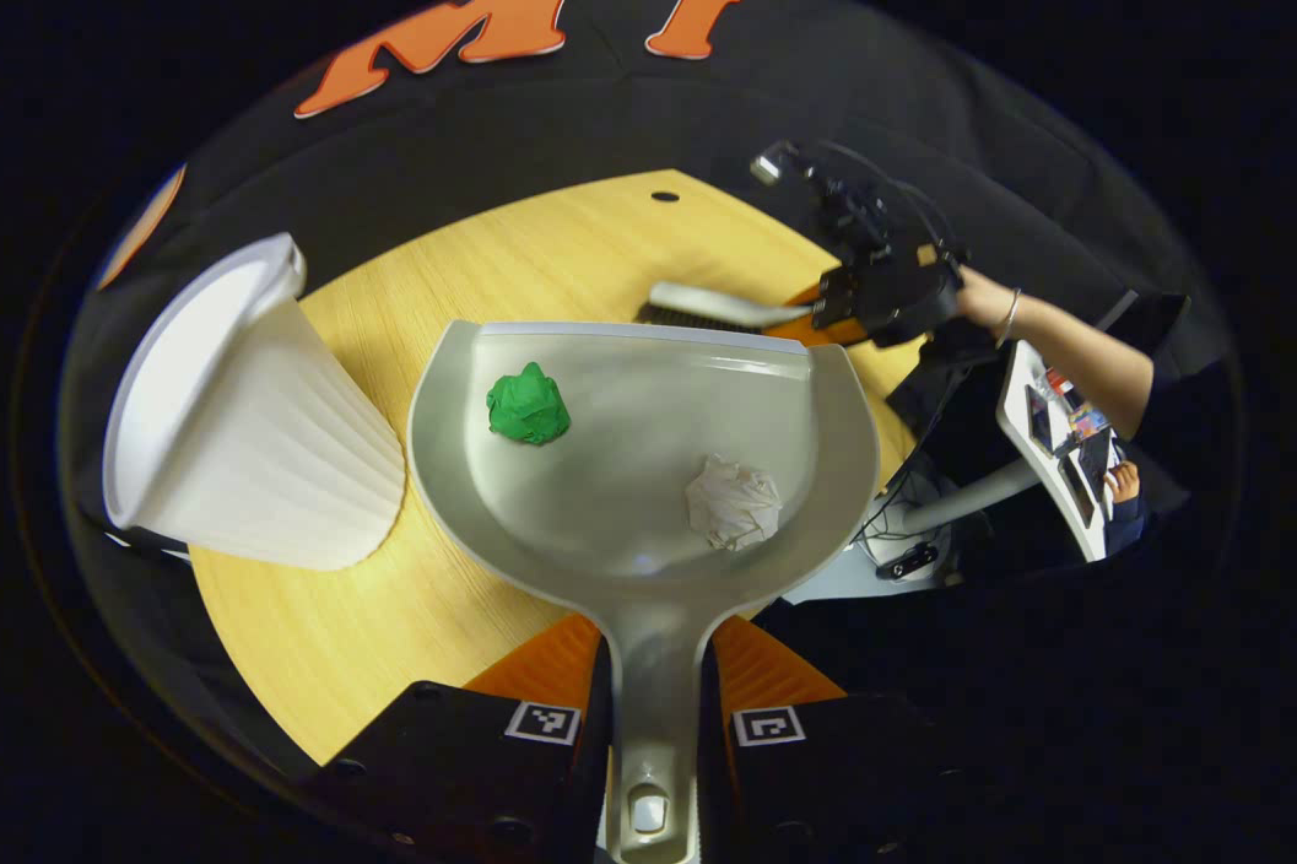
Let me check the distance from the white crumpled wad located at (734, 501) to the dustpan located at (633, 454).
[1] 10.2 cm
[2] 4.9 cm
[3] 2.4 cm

[2]

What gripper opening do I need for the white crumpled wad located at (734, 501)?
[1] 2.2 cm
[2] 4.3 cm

[2]

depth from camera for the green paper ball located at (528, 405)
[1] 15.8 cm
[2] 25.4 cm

[1]

